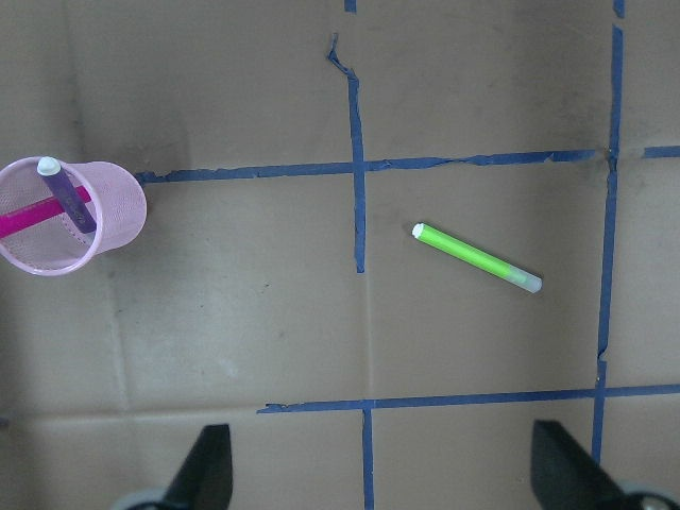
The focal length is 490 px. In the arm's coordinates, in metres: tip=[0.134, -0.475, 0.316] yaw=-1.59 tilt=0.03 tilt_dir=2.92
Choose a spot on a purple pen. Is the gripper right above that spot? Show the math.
Purple pen: pixel (57, 181)
Going straight down, the gripper lands at: (357, 274)
Gap right in the picture ≈ -0.216 m
Gap up in the picture ≈ 0.090 m
Picture right, in the arm's axes = (cos(yaw), sin(yaw)) = (cos(-1.59), sin(-1.59)) = (-0.019, -1.000)
Picture up, in the arm's axes = (-sin(yaw), cos(yaw)) = (1.000, -0.019)
Move = gap right × picture right + gap up × picture up = -0.216 × (-0.019, -1.000) + 0.090 × (1.000, -0.019) = (0.094, 0.214) m
New position = tip + move = (0.134, -0.475) + (0.094, 0.214) = (0.228, -0.261) m
Distance to move = √(0.094² + 0.214²) = 0.234 m
Lined up (within 0.02 m)? 0.234 ≥ 0.02, so no
